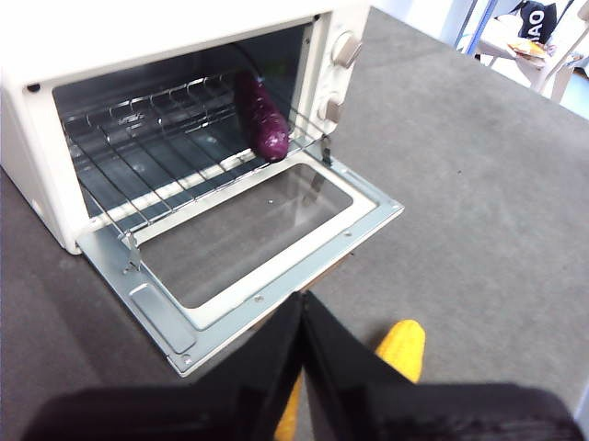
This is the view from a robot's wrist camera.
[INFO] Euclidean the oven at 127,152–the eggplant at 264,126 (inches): 7.2
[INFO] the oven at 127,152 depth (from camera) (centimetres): 48.3
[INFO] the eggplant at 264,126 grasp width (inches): 1.6
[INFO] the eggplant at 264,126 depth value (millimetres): 403
